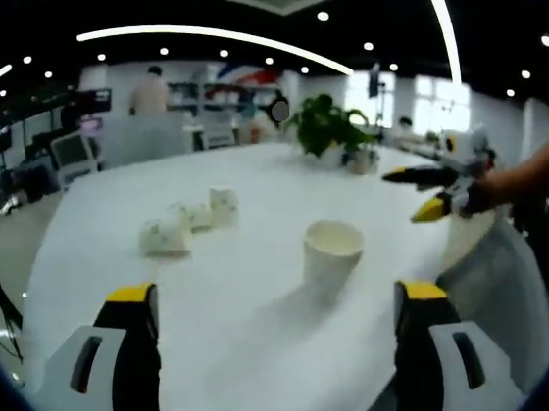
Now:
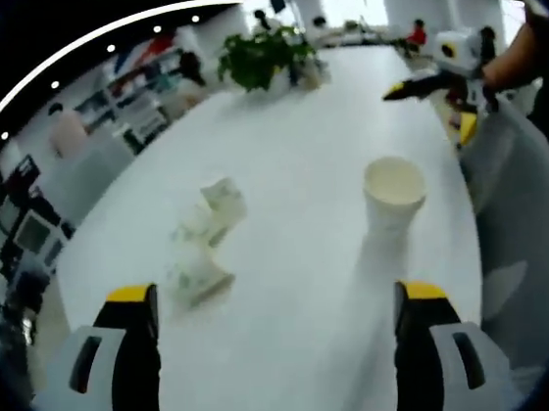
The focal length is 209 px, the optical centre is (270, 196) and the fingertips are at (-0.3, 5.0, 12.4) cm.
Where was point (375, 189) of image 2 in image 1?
[317, 242]
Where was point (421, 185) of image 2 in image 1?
[358, 244]
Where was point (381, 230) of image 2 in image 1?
[313, 279]
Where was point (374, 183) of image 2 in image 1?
[319, 237]
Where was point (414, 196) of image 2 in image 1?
[347, 250]
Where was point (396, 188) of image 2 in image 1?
[335, 245]
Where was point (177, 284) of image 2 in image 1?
[150, 230]
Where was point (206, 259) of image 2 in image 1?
[179, 232]
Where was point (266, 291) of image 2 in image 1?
[202, 276]
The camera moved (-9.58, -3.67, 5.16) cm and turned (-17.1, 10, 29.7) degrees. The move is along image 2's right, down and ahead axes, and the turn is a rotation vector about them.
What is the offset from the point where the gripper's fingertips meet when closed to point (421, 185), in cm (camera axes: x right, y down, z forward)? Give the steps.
Match in image 1: (358, 244)
Lens distortion: too large to triangulate
Depth ≈ 17.8 cm
Right of the camera ≈ 15.8 cm
Down from the camera ≈ -1.2 cm
From the fingertips = (right, down, depth) - fingertips = (15.8, -1.2, 17.8) - (-0.3, 5.0, 12.4) = (16.1, -6.2, 5.4) cm
If I closed now, would that point be between the fingertips? no
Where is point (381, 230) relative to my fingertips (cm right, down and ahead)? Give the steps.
Match in image 1: (313, 279)
Lens distortion: too large to triangulate
Depth ≈ 21.5 cm
Right of the camera ≈ 12.8 cm
Down from the camera ≈ 3.9 cm
From the fingertips = (right, down, depth) - fingertips = (12.8, 3.9, 21.5) - (-0.3, 5.0, 12.4) = (13.1, -1.1, 9.1) cm
If I closed now, would that point be between the fingertips? no
